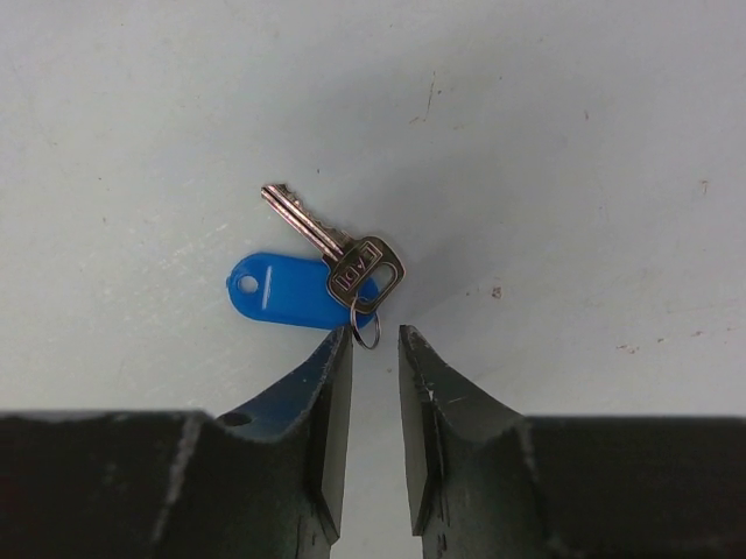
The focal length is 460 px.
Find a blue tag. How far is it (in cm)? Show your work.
Position in the image: (273, 288)
Edges: (226, 281), (329, 295)
Span in pixels = √((329 - 226)² + (295 - 281)²) = 104 px
Physical span ≈ 3.3 cm
Distance = focal length × physical span / span in pixels = 460 × 3.3 / 104 = 14.6 cm
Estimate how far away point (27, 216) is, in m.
0.14
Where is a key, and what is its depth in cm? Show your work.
Position in the image: (353, 261)
Edges: (273, 184), (386, 296)
Span in pixels = √((386 - 273)² + (296 - 184)²) = 159 px
Physical span ≈ 5.2 cm
Distance = focal length × physical span / span in pixels = 460 × 5.2 / 159 = 15.0 cm
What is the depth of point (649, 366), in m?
0.18
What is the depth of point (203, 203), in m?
0.14
